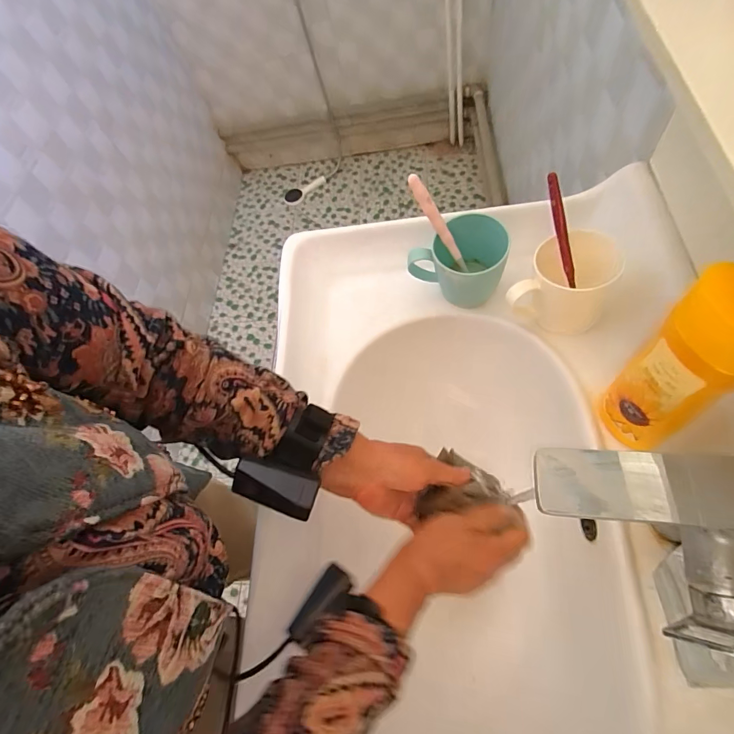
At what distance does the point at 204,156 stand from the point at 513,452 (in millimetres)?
1848

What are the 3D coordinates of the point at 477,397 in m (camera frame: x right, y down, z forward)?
(0.146, 0.040, 0.527)

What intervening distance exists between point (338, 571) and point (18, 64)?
1.30 metres

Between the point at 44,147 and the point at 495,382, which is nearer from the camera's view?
the point at 495,382

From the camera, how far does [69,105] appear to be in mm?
1066

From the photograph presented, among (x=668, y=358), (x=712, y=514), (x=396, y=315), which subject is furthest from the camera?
(x=396, y=315)

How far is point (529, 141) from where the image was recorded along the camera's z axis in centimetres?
104.6

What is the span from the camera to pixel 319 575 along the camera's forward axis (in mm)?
371

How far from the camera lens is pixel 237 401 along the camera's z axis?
32.5cm

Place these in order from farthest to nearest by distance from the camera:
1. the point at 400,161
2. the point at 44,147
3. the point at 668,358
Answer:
1. the point at 400,161
2. the point at 44,147
3. the point at 668,358

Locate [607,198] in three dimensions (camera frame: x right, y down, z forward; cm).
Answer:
(31.4, -21.9, 52.2)

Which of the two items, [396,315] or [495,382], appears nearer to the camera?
[495,382]

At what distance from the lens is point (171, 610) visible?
7.86 inches

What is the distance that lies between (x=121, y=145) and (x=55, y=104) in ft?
0.73

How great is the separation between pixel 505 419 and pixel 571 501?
0.838 ft

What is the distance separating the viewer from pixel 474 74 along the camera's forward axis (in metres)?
1.83

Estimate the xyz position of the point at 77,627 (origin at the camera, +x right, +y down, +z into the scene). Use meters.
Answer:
(-0.112, 0.100, 0.155)

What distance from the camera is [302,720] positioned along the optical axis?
0.25 metres

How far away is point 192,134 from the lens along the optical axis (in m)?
1.72

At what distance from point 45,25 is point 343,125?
3.771ft

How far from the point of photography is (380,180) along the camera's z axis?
1950 millimetres

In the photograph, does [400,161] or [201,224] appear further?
[400,161]

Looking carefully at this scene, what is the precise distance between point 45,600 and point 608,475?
29.1 centimetres
